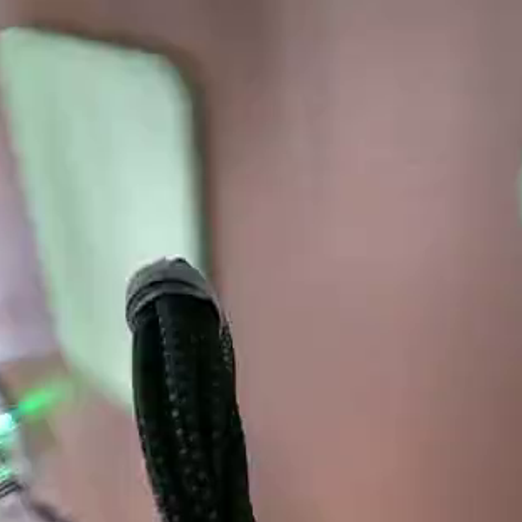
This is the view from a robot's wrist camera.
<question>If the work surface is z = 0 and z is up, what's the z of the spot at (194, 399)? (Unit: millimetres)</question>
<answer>224 mm.</answer>
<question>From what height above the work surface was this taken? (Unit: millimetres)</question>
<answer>292 mm.</answer>
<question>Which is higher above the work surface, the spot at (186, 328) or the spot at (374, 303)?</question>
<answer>The spot at (186, 328).</answer>
